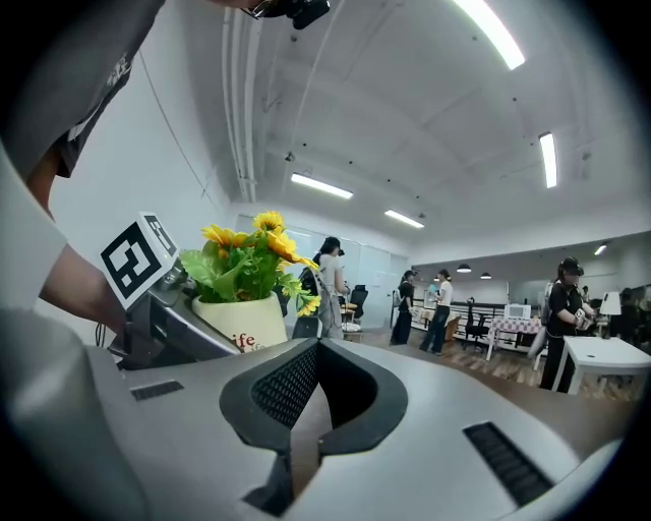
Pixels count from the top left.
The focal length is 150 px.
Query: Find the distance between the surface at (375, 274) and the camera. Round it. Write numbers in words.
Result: Fifteen feet
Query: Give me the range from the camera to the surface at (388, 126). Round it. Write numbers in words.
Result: Seven feet
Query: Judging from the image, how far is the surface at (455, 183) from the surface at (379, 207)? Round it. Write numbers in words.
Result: Seven feet
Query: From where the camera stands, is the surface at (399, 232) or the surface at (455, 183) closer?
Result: The surface at (455, 183)
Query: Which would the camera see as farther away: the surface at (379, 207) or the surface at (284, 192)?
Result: The surface at (379, 207)
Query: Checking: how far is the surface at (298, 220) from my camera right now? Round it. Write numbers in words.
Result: Thirteen feet
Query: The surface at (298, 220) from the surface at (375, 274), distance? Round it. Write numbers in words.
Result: Nine feet
